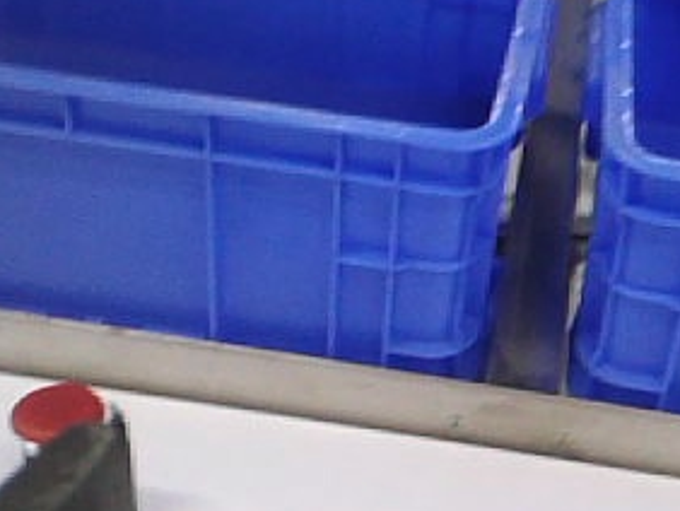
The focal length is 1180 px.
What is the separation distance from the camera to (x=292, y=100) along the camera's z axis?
0.866 metres

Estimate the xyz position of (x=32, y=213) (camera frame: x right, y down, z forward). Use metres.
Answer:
(-0.156, -0.022, 0.620)

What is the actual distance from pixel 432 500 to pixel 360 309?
0.101 metres

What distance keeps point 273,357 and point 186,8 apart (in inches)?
13.22

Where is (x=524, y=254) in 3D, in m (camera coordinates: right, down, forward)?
(0.109, -0.001, 0.698)

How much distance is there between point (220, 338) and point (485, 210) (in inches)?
6.51

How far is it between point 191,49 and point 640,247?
17.17 inches

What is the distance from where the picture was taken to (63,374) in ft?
2.178

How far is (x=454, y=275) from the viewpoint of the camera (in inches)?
23.14

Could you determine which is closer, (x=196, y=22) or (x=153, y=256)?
(x=153, y=256)

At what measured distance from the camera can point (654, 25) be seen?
0.795m

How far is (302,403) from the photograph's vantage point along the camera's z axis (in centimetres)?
64.0

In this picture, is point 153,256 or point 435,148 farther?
point 153,256

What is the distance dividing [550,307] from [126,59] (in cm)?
39.5

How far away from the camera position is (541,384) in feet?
2.011

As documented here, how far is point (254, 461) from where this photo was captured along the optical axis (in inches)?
24.00

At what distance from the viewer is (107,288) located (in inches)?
25.26

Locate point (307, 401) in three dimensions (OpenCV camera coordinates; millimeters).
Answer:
(-17, 77, 639)

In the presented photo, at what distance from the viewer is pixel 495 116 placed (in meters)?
0.551

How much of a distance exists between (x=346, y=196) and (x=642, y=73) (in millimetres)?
339

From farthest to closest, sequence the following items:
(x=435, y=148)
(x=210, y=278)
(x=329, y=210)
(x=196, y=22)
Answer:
(x=196, y=22)
(x=210, y=278)
(x=329, y=210)
(x=435, y=148)

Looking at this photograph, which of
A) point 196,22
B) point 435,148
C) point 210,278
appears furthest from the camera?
point 196,22

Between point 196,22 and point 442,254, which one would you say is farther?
point 196,22
